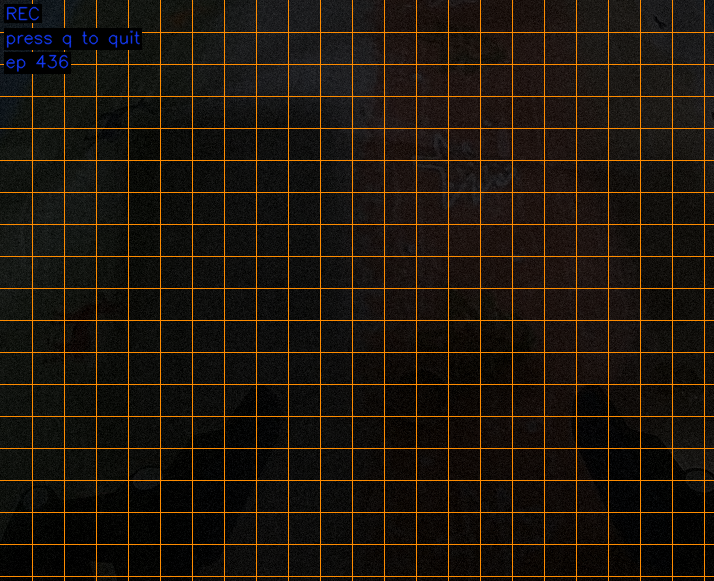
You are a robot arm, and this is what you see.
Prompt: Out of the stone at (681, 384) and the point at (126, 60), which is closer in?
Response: The stone at (681, 384) is nearer.

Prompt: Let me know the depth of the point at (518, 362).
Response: Somewhere near 5.7 inches.

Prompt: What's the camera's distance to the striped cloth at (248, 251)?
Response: Maybe 5.8 inches.

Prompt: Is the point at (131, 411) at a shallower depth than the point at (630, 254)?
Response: Yes.

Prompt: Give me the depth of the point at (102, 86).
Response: 6.5 inches.

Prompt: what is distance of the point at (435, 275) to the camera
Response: 6.0 inches from the camera.

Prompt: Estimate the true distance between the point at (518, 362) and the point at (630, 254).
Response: The distance is about 3.0 inches.

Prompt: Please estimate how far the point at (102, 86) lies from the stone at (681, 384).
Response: It's about 11.6 inches.

